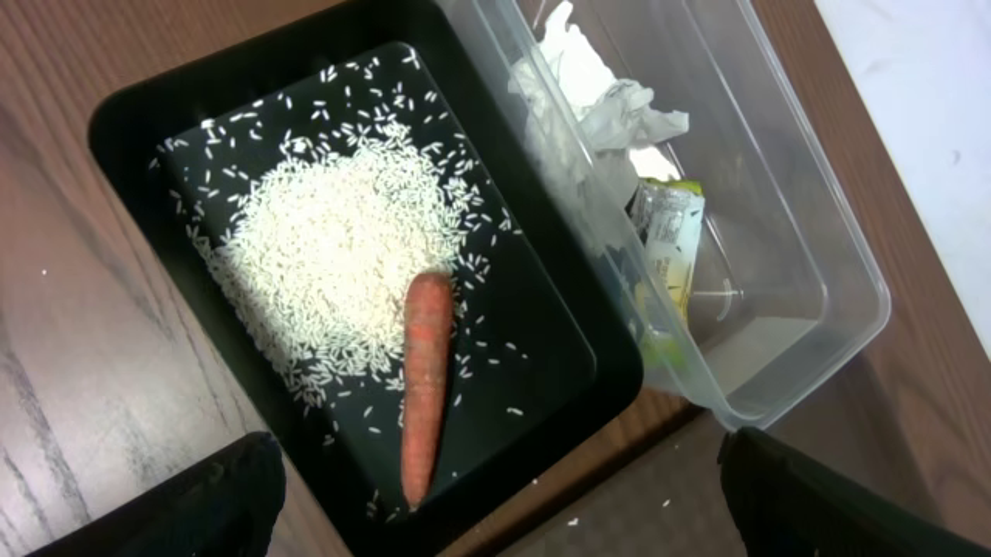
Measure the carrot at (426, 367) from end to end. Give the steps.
Actual size ~ 12.6 cm
Opposite edges: (424, 497), (429, 273)
Size in pixels = sqrt((429 - 424)**2 + (497 - 273)**2) = 224 px
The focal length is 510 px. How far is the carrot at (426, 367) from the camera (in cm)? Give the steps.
Depth = focal length * actual size / size in pixels = 510 * 12.6 / 224 = 28.7 cm
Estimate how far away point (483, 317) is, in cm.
30.9
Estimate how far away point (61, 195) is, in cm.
25.6
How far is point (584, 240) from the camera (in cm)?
28.0
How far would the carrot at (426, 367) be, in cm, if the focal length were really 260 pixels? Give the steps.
Depth = focal length * actual size / size in pixels = 260 * 12.6 / 224 = 14.6 cm
